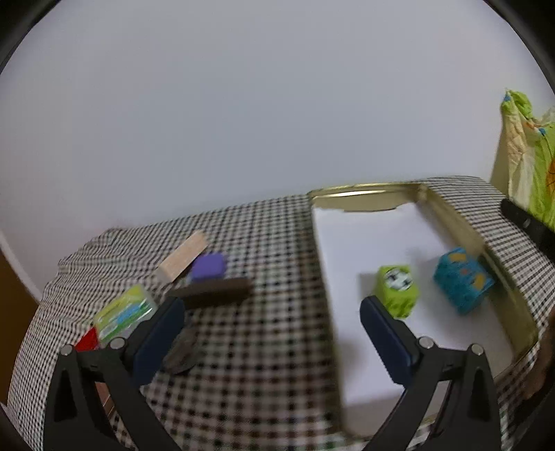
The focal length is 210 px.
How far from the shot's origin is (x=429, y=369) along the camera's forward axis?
0.05 metres

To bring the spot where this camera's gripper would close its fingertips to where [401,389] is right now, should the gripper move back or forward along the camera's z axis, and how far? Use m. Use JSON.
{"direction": "back", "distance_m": 0.023}

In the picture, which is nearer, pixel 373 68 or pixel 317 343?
pixel 317 343

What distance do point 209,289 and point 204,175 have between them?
0.25 meters

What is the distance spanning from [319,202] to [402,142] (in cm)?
24.1

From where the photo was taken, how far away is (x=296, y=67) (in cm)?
26.7

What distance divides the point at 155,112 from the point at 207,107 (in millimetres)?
101

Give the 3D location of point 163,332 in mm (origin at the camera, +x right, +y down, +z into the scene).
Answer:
(-49, 44, 79)

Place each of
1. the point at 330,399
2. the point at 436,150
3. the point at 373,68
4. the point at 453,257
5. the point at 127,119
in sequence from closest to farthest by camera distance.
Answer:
the point at 330,399
the point at 453,257
the point at 373,68
the point at 127,119
the point at 436,150

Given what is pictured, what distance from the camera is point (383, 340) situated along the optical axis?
0.247 feet

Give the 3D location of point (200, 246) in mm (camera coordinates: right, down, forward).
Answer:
(-89, 15, 253)

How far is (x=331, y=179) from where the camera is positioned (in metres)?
0.39

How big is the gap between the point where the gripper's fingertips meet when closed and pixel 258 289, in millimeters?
99

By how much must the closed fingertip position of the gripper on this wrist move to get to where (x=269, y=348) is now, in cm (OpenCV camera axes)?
(-0.2, 6.4, 3.5)

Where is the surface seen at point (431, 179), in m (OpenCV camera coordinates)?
(0.366, -0.127, 0.376)

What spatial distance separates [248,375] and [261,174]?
12.81 inches

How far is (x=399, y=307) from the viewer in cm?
14.2

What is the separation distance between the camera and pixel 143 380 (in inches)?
2.20

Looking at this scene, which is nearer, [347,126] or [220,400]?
[220,400]

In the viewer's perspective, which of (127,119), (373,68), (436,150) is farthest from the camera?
(436,150)

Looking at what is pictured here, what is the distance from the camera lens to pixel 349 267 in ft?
0.72

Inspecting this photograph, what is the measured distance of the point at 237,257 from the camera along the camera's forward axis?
0.896ft

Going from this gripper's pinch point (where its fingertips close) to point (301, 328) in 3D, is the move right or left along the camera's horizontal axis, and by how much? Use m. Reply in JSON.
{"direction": "right", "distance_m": 0.027}

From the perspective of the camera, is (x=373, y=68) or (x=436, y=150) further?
(x=436, y=150)

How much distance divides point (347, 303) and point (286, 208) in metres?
0.21

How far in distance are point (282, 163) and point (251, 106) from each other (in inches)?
4.66

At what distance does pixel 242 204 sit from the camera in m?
0.41
